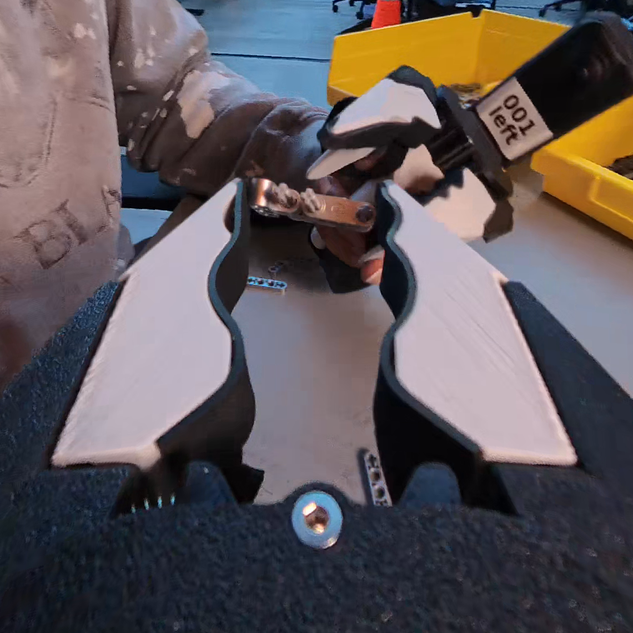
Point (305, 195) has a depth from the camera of 13.9cm.
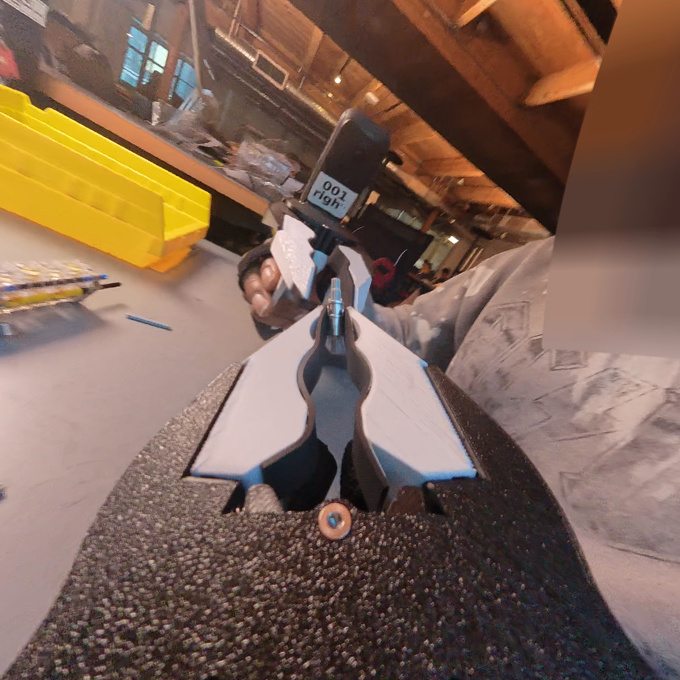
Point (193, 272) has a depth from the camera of 46.3cm.
